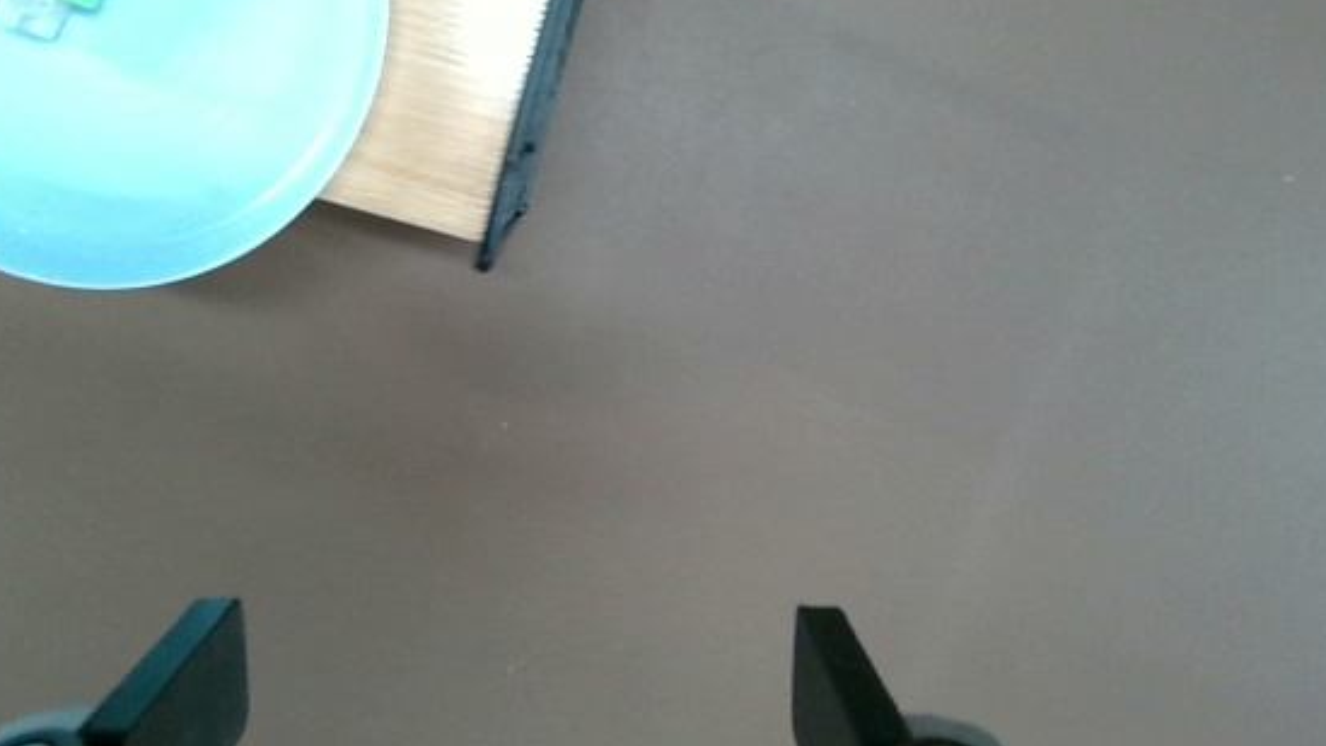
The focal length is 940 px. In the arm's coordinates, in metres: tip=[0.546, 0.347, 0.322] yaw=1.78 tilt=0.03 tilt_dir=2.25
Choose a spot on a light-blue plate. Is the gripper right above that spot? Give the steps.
Light-blue plate: pixel (131, 153)
Going straight down, the gripper lands at: (547, 341)
Error right in the image ≈ -0.137 m
Error up in the image ≈ 0.092 m
Image right, in the arm's axes = (cos(yaw), sin(yaw)) = (cos(1.78), sin(1.78)) = (-0.208, 0.978)
Image up, in the arm's axes = (-sin(yaw), cos(yaw)) = (-0.978, -0.208)
Move = error right × image right + error up × image up = -0.137 × (-0.208, 0.978) + 0.092 × (-0.978, -0.208) = (-0.061, -0.153) m
Goal = tip + move = (0.546, 0.347) + (-0.061, -0.153) = (0.485, 0.194) m
Length of the move = √((-0.061)² + (-0.153)²) = 0.165 m
Lined up (within 0.02 m)? 0.165 ≥ 0.02, so no
